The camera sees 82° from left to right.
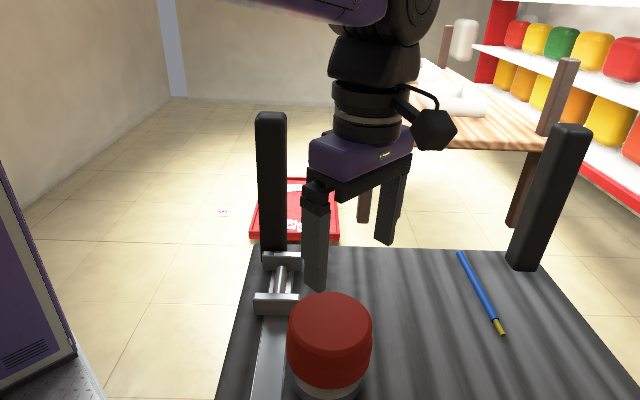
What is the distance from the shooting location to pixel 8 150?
2195 millimetres

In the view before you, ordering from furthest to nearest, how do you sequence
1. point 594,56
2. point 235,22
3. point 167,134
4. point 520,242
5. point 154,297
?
point 235,22 → point 167,134 → point 594,56 → point 154,297 → point 520,242

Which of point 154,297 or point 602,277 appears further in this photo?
point 602,277

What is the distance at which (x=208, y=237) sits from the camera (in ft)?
7.048

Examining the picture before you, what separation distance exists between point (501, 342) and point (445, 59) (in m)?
2.521

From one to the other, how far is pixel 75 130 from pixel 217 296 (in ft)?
6.524

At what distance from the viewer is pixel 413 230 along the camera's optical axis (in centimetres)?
230.1

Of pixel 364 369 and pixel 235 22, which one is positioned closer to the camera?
pixel 364 369

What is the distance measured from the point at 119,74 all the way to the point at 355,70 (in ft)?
12.373

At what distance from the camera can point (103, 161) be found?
298.7 cm

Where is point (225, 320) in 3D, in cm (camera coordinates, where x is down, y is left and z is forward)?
(52.7, 41.3, 162.2)

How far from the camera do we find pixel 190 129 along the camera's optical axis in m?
3.727

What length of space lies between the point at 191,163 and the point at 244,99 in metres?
1.847

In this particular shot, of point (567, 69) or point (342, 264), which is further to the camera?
point (567, 69)

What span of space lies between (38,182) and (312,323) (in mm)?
2725

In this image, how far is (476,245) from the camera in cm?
218.9

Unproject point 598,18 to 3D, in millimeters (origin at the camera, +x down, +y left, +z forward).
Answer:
(-1342, -2059, 2743)

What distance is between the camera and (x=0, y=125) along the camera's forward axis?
213.3 centimetres

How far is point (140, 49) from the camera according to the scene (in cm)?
379.7

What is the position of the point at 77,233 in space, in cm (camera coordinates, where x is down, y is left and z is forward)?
(19.2, 139.2, 213.0)

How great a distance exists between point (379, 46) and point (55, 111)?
3008 millimetres

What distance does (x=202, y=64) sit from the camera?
14.428ft

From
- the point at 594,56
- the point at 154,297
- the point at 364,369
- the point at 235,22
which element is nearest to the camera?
the point at 364,369
